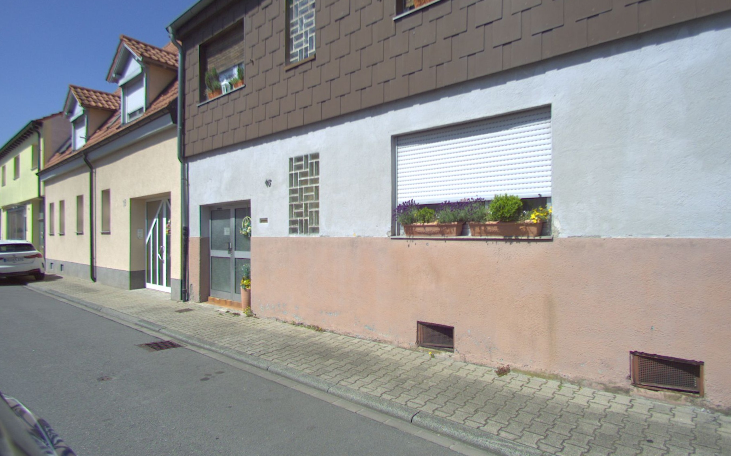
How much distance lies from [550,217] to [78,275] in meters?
15.8

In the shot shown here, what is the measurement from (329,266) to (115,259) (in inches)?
348

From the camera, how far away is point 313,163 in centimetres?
643

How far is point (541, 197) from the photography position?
432cm

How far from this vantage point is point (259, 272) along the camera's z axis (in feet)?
23.3

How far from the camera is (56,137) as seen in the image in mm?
18086

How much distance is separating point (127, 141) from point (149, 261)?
3269mm

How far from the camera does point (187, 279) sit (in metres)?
8.90

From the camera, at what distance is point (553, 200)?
4.26 meters

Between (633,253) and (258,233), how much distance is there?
5.58 meters

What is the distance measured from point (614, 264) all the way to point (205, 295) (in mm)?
7730

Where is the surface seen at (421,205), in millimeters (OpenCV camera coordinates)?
(720, -277, 5207)

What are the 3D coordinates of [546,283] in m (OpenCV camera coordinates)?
(1.78, 0.53, 4.01)

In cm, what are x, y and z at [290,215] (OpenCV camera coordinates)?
(-124, -20, 668)

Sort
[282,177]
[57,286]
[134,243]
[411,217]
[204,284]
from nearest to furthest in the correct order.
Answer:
[411,217], [282,177], [204,284], [134,243], [57,286]

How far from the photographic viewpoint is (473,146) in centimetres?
468

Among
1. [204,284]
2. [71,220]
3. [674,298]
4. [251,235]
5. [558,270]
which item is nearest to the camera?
[674,298]

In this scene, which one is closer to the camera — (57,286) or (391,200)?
(391,200)

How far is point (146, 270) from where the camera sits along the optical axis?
448 inches

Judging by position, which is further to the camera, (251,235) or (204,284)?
(204,284)

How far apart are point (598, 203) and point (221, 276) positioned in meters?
7.59

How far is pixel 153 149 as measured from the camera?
9931 mm

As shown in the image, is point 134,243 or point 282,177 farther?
point 134,243
